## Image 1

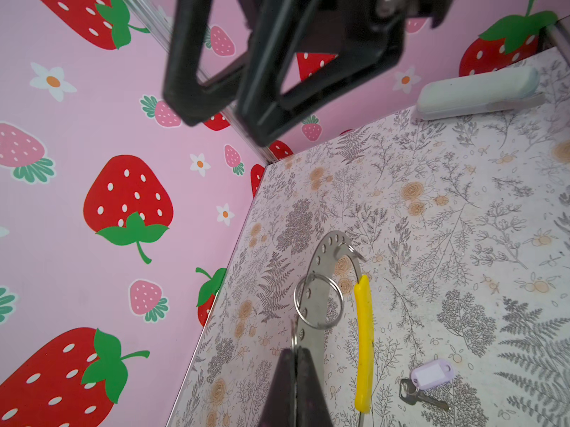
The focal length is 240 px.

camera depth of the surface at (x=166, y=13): 0.632 meters.
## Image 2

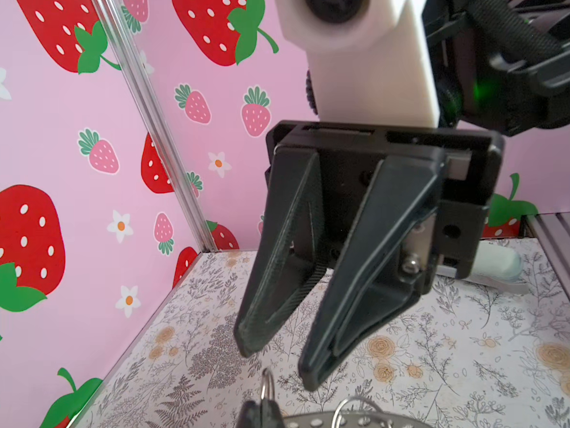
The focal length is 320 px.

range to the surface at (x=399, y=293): 0.140 meters.
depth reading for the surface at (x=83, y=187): 0.591 meters.
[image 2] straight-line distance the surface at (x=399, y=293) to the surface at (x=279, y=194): 0.065 meters.
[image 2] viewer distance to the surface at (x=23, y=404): 0.459 meters.
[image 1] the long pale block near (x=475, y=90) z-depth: 0.417 meters.
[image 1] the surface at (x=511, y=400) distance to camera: 0.224 meters.
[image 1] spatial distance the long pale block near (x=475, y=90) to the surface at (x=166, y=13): 0.718 meters.
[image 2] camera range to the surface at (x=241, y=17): 0.610 meters.
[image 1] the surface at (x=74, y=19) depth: 0.529 meters.
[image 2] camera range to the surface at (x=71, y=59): 0.594 meters.
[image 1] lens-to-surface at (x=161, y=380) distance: 0.518 meters.
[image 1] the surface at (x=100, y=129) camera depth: 0.526 meters.
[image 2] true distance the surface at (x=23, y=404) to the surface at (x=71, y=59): 0.563 meters.
